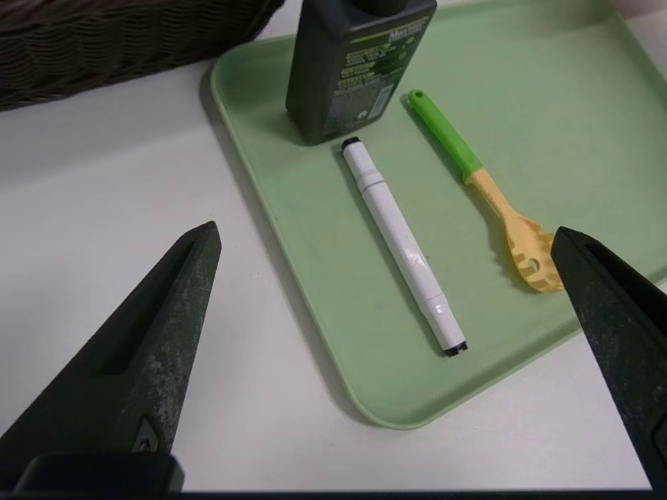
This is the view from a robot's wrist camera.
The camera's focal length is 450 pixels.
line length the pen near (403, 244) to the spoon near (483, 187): 7.7 centimetres
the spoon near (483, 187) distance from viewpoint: 30.6 centimetres
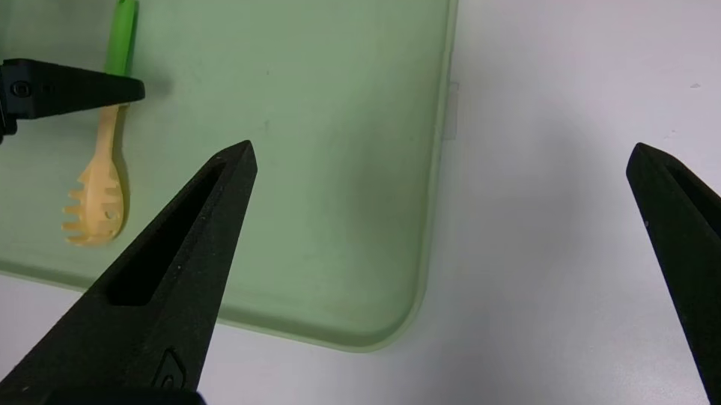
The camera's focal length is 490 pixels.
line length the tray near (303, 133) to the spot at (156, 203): 11.0 centimetres
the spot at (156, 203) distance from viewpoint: 31.7 centimetres
